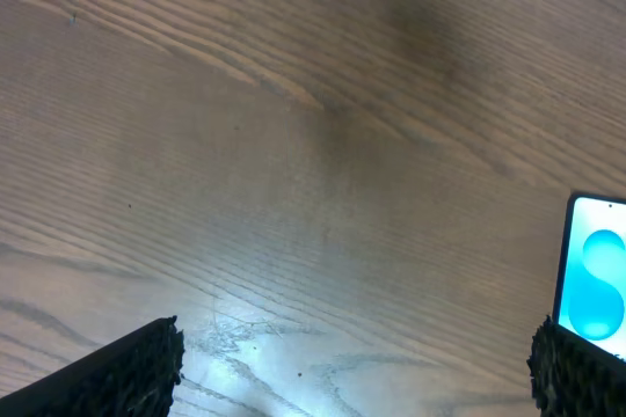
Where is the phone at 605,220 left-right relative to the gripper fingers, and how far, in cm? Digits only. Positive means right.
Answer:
22.7
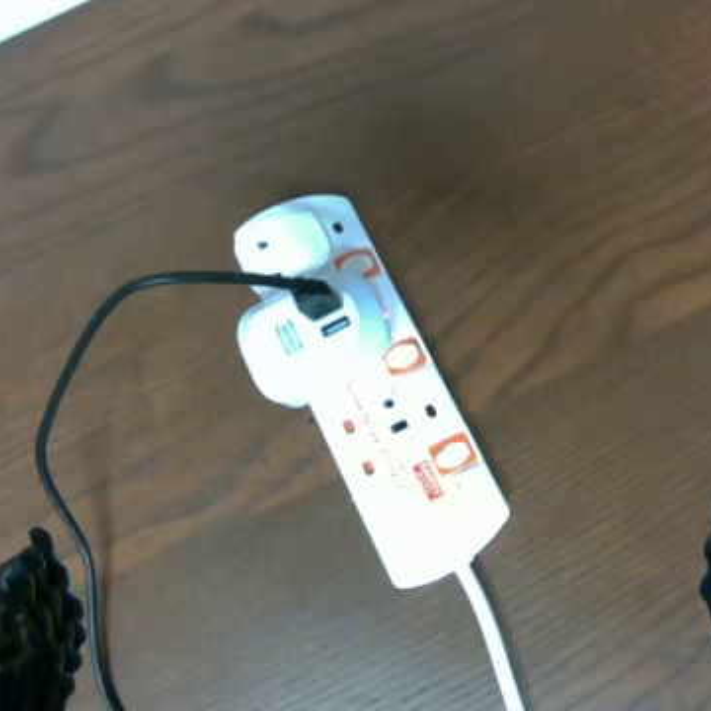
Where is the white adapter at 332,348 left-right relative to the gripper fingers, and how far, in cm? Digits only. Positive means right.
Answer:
-1.8
